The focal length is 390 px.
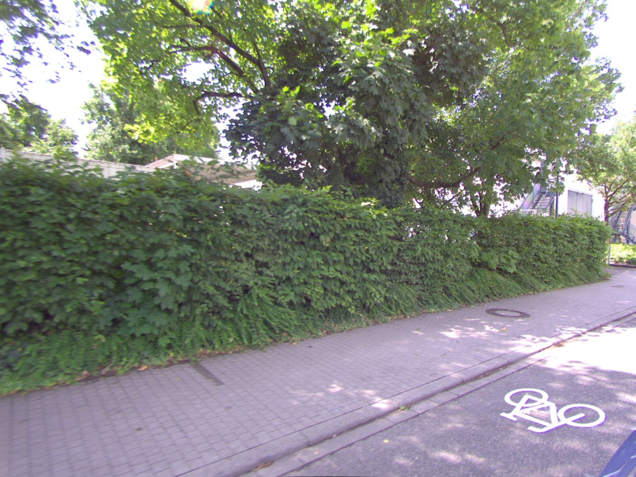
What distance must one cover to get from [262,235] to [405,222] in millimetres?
2774

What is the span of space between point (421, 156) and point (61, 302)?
9.76 metres

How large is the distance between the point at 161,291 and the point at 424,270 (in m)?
4.84

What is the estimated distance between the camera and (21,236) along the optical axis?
145 inches

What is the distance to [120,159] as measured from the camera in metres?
30.4

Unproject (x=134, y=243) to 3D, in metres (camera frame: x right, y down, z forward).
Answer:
(-1.94, 0.05, 4.27)

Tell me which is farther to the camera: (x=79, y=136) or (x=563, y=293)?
(x=79, y=136)

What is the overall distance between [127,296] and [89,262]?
500 mm

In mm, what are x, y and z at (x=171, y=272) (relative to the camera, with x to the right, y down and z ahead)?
(-1588, 348, 4330)

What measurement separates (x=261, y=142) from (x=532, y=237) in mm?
7383

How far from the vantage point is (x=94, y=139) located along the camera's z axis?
3223 centimetres

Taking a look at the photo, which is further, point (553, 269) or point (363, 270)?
point (553, 269)

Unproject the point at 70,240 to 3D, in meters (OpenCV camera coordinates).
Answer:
(-2.40, 0.02, 3.91)

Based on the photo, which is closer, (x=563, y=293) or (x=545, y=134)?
(x=545, y=134)

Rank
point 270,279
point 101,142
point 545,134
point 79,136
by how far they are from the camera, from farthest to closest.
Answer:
point 79,136 → point 101,142 → point 545,134 → point 270,279

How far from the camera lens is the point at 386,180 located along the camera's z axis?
971cm

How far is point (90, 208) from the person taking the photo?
13.3 feet

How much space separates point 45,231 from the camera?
12.4 ft

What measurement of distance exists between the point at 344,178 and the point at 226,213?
14.3 feet

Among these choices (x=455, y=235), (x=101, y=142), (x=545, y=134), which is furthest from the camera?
(x=101, y=142)

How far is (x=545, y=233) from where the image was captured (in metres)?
10.3

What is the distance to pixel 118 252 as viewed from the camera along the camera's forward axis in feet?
13.8

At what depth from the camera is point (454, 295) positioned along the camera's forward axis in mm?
7854
